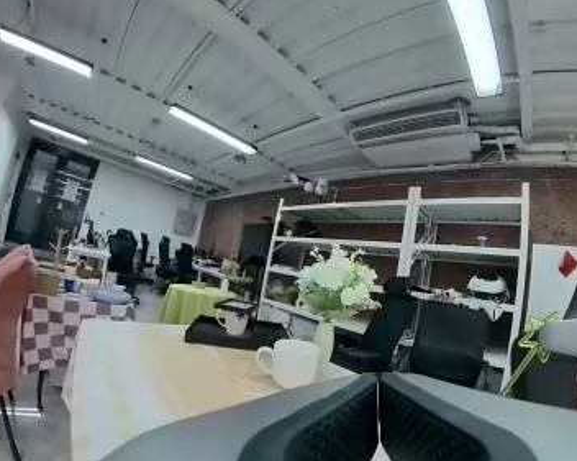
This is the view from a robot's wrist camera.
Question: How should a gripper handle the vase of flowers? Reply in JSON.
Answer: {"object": "vase of flowers", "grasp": "around the vase body, below the blooms", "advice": "grip gently, keep it upright and avoid crushing the flowers"}

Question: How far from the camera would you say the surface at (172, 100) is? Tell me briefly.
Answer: About 3.3 meters.

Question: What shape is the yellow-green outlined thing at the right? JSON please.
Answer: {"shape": "star"}

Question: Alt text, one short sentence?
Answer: A wide view of an office-like room with a mug and a vase of pale flowers on a table.

